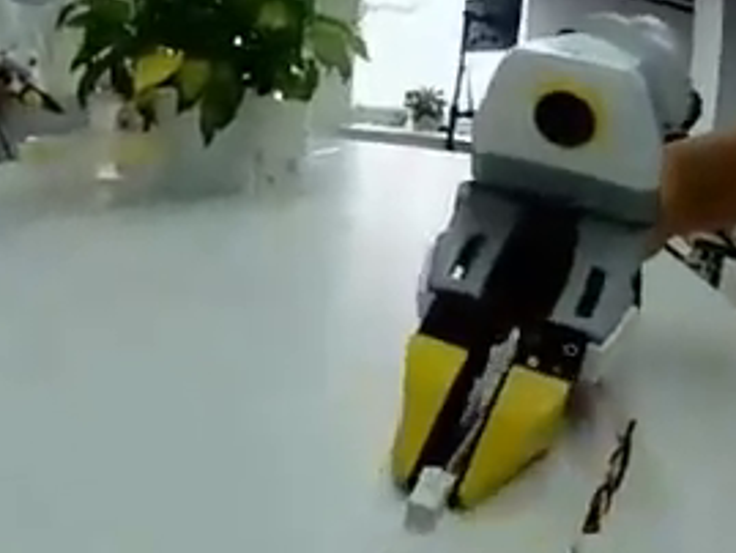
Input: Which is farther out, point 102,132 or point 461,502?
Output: point 102,132
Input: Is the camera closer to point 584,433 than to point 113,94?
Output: yes
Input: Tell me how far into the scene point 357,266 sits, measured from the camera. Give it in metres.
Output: 0.403 m
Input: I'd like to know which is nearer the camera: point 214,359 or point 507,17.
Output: point 214,359
